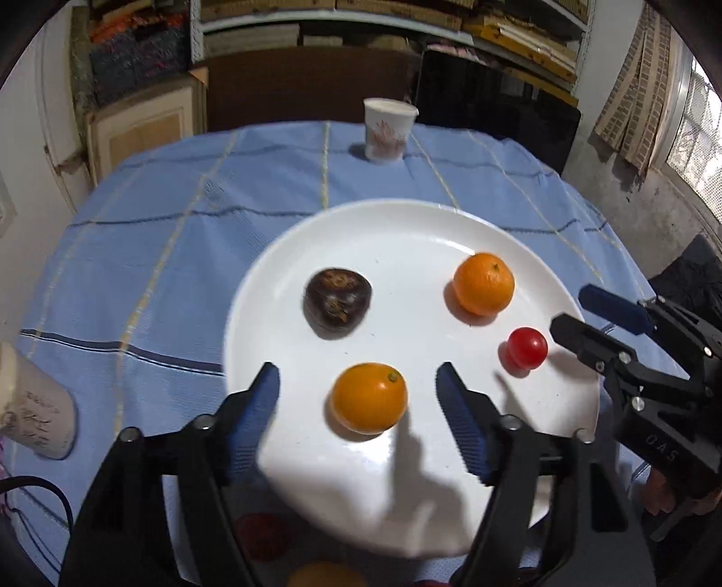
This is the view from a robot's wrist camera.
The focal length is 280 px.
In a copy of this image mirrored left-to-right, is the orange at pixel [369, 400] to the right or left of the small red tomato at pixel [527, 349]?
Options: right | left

right

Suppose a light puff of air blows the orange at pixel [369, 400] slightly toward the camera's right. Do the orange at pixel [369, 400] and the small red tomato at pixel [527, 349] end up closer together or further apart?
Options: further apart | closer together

closer together

